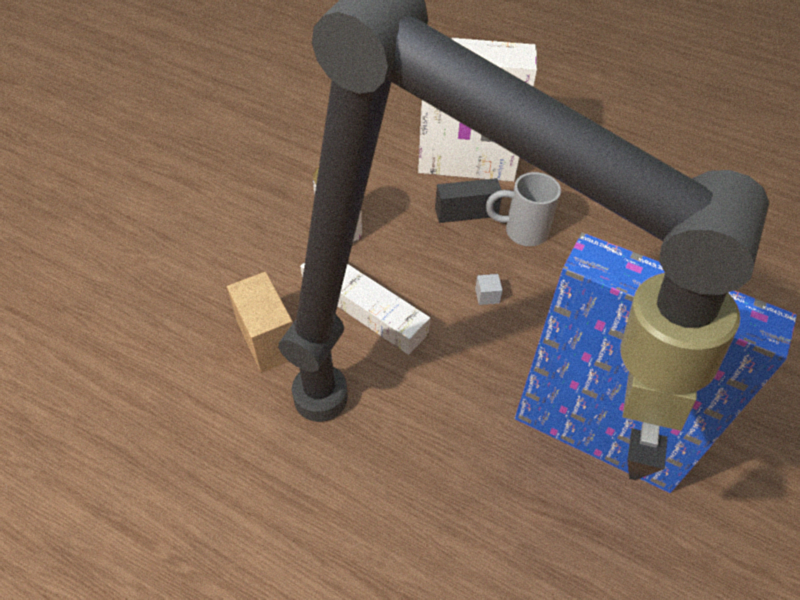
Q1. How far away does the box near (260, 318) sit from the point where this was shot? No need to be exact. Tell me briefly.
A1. From the viewpoint of this photo, the box near (260, 318) is 84cm away.

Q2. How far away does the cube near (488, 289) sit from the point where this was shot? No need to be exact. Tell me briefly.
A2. From the viewpoint of this photo, the cube near (488, 289) is 95cm away.

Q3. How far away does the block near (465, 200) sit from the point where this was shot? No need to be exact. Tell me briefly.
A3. From the viewpoint of this photo, the block near (465, 200) is 103cm away.

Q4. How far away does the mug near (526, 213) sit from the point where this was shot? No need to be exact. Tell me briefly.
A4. From the viewpoint of this photo, the mug near (526, 213) is 99cm away.

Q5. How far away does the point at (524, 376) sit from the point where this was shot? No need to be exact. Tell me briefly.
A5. From the viewpoint of this photo, the point at (524, 376) is 90cm away.

